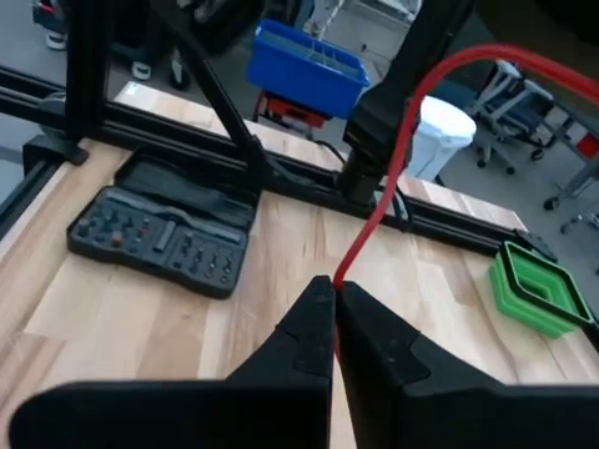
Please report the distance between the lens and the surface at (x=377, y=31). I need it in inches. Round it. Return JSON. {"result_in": 169}
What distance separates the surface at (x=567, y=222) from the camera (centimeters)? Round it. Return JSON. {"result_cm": 295}
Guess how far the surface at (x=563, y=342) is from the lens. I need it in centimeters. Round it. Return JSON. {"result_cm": 54}
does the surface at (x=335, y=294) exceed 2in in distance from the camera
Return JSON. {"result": true}
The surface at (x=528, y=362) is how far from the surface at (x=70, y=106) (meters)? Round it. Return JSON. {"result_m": 0.62}
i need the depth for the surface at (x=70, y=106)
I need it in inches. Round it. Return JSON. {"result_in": 18}
